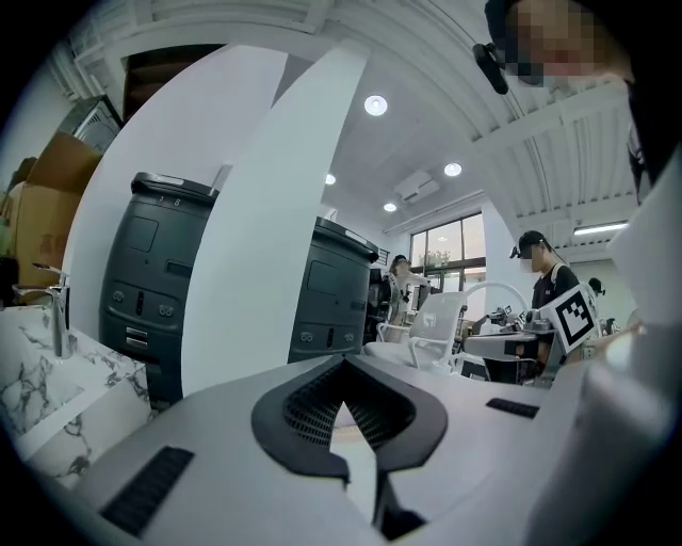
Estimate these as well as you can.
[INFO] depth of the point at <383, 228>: 698cm.
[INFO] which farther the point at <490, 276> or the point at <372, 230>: The point at <372, 230>.
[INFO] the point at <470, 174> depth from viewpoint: 367cm.
